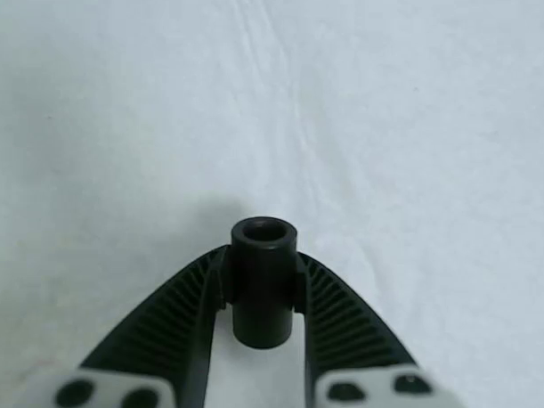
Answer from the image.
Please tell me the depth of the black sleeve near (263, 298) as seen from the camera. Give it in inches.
5.1 inches
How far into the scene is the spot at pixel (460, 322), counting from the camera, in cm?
17.3 centimetres
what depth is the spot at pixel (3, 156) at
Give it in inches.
6.5 inches
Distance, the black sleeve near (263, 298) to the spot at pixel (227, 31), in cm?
11.0 centimetres
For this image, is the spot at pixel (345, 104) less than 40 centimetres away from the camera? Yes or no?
yes
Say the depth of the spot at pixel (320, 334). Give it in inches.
3.8 inches
